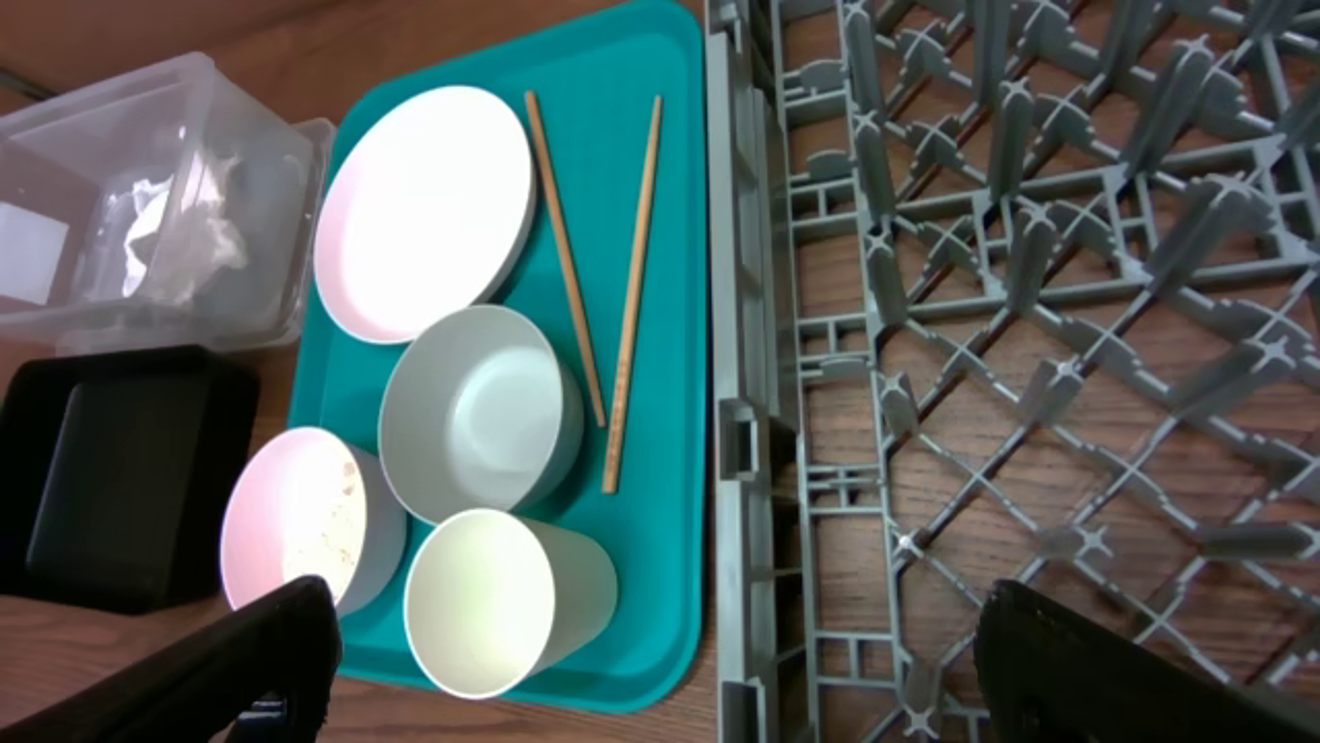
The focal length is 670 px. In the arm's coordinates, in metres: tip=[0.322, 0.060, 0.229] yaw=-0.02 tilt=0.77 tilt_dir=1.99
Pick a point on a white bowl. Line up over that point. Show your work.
White bowl: at (483, 399)
Going straight down, the gripper lands at: (850, 568)
Gap right in the image: about -0.208 m
Gap up in the image: about 0.094 m
Image right, in the arm's axes = (cos(yaw), sin(yaw)) = (cos(-0.02), sin(-0.02)) = (1.000, -0.020)
Image up, in the arm's axes = (-sin(yaw), cos(yaw)) = (0.020, 1.000)
Move = gap right * image right + gap up * image up = -0.208 * (1.000, -0.020) + 0.094 * (0.020, 1.000) = (-0.206, 0.098) m
New position = tip + move = (0.322, 0.060) + (-0.206, 0.098) = (0.116, 0.158) m
Distance to move = sqrt((-0.206)^2 + 0.098^2) = 0.228 m
Lined up already (within 0.02 m)? 0.228 >= 0.02, so no
